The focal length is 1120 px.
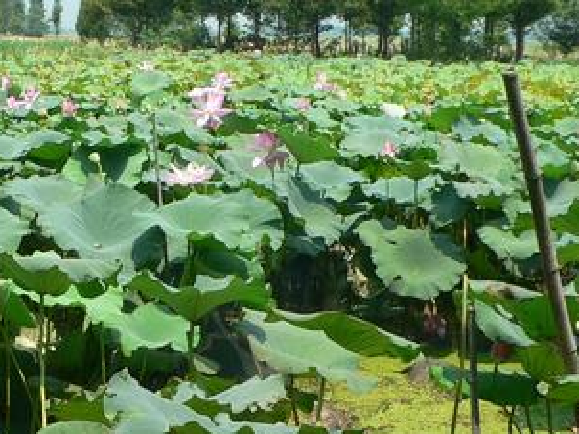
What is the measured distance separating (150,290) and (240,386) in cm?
44

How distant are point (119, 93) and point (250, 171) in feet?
16.9

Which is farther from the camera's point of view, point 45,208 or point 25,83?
point 25,83

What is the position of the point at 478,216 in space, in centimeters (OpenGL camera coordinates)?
(77, 0, -466)

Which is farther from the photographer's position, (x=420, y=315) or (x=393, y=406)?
(x=420, y=315)

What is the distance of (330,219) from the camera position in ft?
13.1

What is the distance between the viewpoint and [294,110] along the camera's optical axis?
21.7ft

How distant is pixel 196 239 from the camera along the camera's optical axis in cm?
282

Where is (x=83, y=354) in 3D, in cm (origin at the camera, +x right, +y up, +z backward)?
(-54, -36, -290)

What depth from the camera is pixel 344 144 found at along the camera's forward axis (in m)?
4.79

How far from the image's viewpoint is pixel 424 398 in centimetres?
348

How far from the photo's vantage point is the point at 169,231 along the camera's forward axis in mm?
2793

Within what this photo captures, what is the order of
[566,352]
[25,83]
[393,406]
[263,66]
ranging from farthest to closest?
[263,66] > [25,83] > [393,406] > [566,352]

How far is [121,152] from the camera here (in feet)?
14.1

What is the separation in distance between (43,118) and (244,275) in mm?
3237

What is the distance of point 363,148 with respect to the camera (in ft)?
15.5

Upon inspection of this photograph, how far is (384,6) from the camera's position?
41.5 metres

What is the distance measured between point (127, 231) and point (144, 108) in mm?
3974

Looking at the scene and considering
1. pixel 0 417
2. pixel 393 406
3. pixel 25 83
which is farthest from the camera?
pixel 25 83

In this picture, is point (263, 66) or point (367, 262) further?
point (263, 66)

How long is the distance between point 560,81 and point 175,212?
443 inches

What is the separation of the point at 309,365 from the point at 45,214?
1171 mm

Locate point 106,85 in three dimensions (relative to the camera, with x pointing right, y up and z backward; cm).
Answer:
(-171, 123, -1040)
